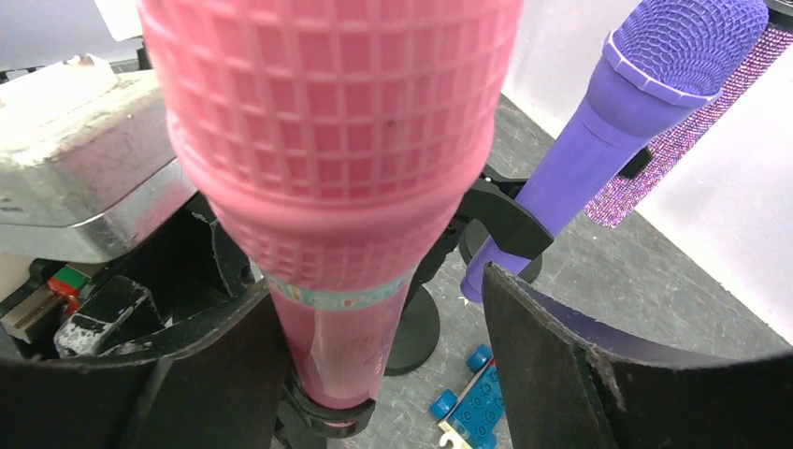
In gripper-forward terms, how far away is the purple microphone at (678, 47) from the tips?
~63 mm.
In this image, how far are the gripper's fingertips from the pink microphone at (331, 94)?
~113 mm.
side-to-side offset of the purple microphone at (678, 47) from fingertips
106 mm right.
